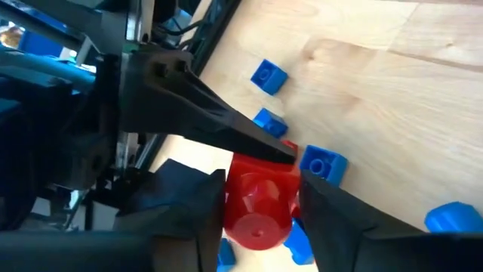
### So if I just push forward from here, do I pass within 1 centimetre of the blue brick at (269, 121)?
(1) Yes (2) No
(2) No

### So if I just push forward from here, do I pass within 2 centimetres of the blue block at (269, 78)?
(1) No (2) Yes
(1) No

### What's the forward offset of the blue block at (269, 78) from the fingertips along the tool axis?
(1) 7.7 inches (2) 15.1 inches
(1) 7.7 inches

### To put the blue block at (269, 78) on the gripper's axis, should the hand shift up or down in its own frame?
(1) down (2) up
(2) up

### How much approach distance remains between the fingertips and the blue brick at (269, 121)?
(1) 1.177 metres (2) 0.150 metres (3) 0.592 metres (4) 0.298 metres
(2) 0.150 metres

